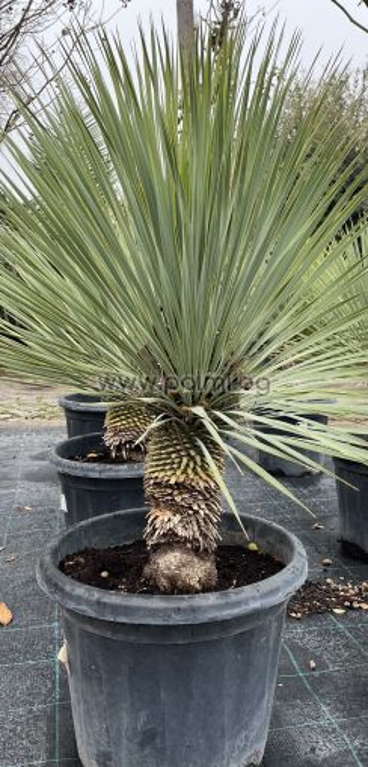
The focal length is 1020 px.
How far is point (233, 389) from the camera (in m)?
1.814
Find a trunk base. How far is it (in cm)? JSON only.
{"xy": [181, 570], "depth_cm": 190.2}
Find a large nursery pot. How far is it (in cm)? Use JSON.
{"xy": [171, 657], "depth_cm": 181.9}
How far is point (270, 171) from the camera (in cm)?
167.8
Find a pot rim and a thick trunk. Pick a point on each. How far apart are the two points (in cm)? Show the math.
Pot rim: pixel (172, 605), depth: about 175.1 cm
Thick trunk: pixel (181, 510), depth: about 188.4 cm
Gap across the image: about 14.7 cm
Depth gap = 188.4 - 175.1 = 13.3 cm
Total distance = sqrt(gap across the image^2 + depth gap^2) = sqrt(14.7^2 + 13.3^2) = 19.8 cm
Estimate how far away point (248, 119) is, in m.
1.641
